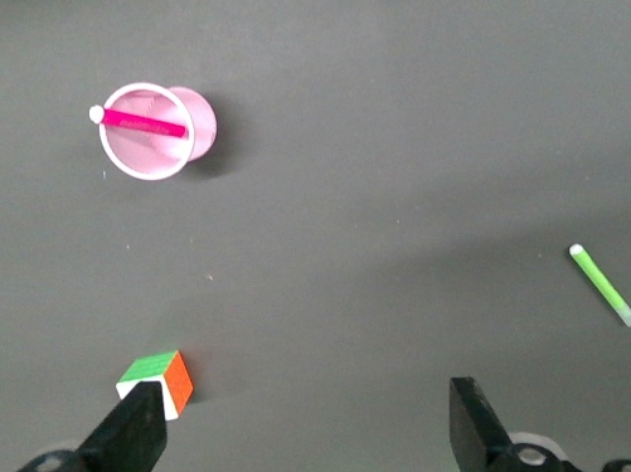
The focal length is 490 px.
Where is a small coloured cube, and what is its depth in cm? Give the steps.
Position in the image: (166, 369)
Opposite edges: (131, 365), (191, 395)
Size in pixels = sqrt((191 - 131)^2 + (395 - 365)^2) = 67 px
Actual size ≈ 8.4 cm
Distance from the camera = focal length * actual size / size in pixels = 490 * 8.4 / 67 = 61.4 cm
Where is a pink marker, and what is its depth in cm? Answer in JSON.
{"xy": [122, 120], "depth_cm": 45.1}
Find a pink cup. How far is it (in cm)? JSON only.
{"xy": [144, 155], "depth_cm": 51.4}
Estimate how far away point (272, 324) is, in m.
0.621
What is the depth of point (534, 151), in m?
0.553
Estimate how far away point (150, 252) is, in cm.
59.7
